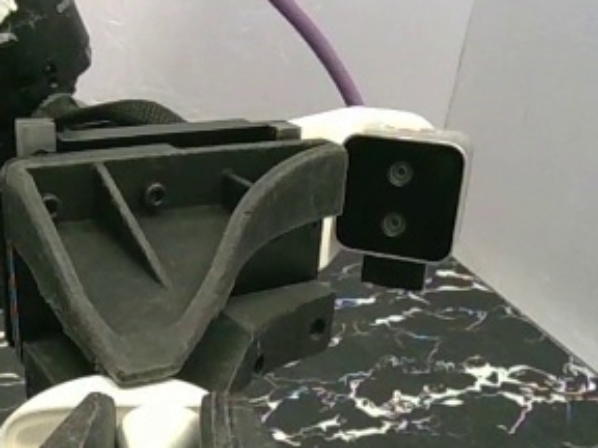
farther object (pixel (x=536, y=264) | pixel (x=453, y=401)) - Pixel (x=536, y=264).
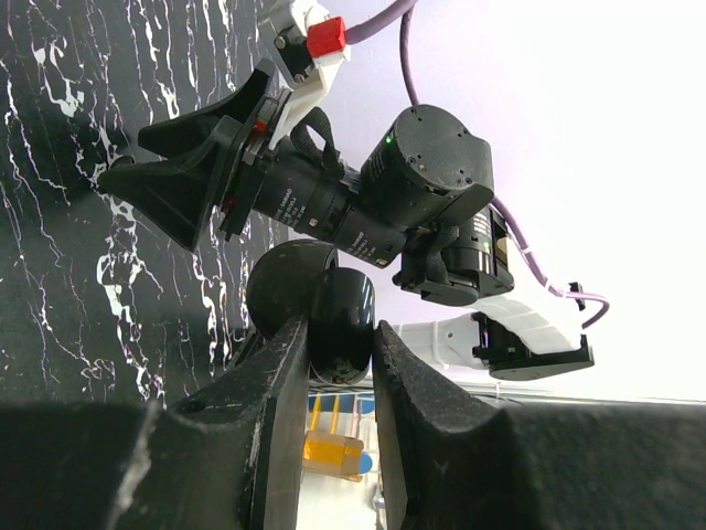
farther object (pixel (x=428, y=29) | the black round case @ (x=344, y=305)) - Pixel (x=428, y=29).
